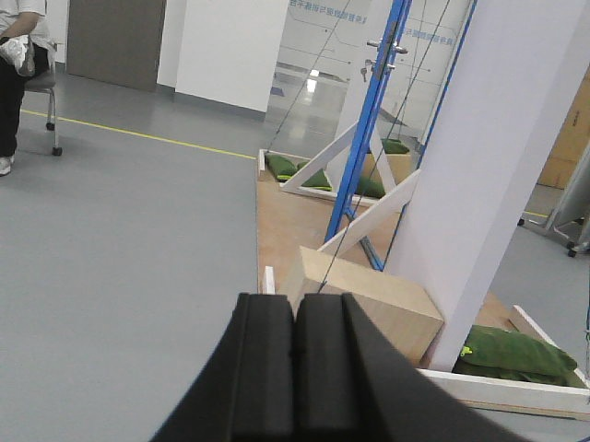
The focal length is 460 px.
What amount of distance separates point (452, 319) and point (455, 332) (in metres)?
0.056

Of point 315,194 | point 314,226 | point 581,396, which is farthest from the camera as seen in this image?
point 315,194

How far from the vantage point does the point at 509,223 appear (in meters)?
1.333

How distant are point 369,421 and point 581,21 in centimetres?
136.1

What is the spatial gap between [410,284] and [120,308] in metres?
1.000

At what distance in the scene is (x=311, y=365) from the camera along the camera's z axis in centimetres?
9.1

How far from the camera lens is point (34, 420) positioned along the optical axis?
3.593 feet

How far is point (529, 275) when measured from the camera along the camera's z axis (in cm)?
280.2

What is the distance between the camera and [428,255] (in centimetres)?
166.2

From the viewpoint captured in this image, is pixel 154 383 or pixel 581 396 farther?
pixel 581 396

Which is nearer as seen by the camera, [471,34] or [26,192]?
[471,34]

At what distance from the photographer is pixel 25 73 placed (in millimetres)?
2287

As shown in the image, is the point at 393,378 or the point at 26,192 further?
the point at 26,192

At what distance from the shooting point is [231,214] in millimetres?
2507

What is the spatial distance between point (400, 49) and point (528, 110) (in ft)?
2.338

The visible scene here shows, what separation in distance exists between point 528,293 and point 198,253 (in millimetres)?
1826

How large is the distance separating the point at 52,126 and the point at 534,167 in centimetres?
294.1

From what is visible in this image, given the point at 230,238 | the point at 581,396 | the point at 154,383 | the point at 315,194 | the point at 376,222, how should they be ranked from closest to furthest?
1. the point at 154,383
2. the point at 581,396
3. the point at 376,222
4. the point at 230,238
5. the point at 315,194

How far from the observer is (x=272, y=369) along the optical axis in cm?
8.8

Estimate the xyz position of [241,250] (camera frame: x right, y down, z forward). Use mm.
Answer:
(-244, 220, 2130)

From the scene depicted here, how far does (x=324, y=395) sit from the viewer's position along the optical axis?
84 millimetres

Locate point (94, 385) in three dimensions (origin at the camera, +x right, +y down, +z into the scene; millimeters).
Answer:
(-531, 487, 1235)

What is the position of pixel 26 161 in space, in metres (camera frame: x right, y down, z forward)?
(-1.457, -0.230, 2.527)
